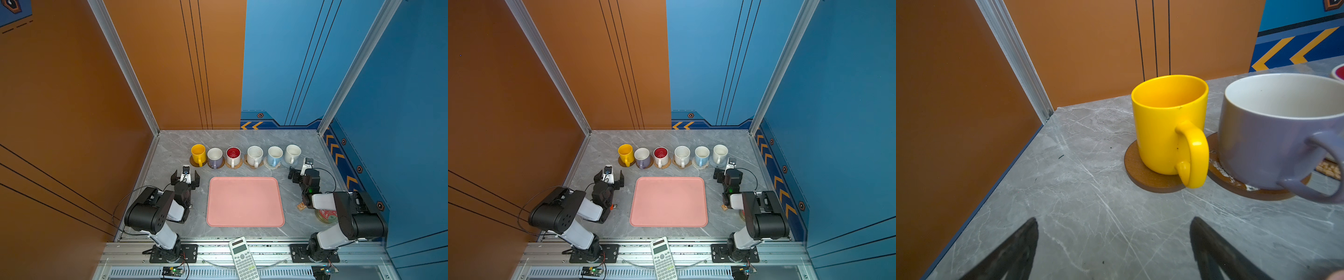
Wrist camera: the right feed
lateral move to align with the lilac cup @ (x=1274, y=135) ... right by 13.3 cm
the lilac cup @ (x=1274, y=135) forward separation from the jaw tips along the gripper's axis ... 5.3 cm
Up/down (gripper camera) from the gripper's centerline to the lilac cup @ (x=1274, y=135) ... up
